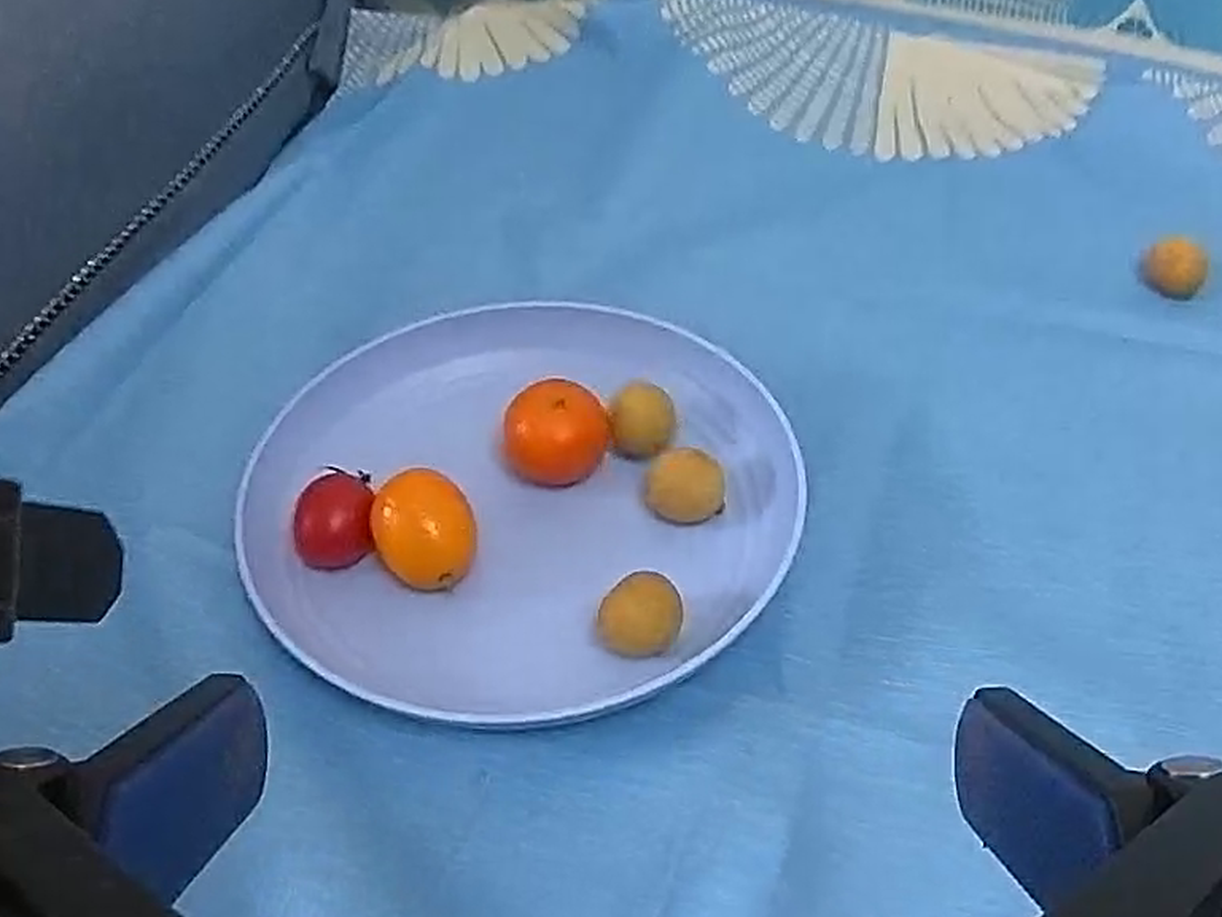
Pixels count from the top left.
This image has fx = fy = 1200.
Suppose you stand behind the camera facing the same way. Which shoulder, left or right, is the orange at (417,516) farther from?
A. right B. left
A.
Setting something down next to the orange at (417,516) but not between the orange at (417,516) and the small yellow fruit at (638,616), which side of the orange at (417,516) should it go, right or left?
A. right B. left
B.
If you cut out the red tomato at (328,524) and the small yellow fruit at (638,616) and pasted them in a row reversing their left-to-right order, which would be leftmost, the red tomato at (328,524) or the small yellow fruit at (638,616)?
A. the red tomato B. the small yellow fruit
B.
